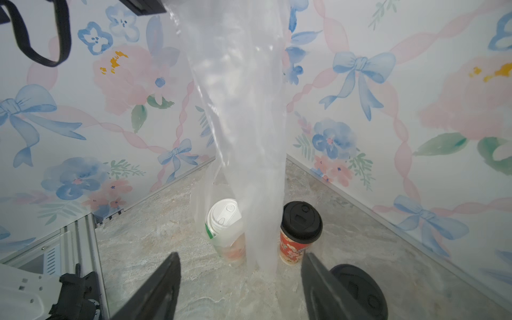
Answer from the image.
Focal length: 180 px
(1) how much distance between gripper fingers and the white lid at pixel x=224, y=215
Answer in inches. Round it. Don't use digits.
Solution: twelve inches
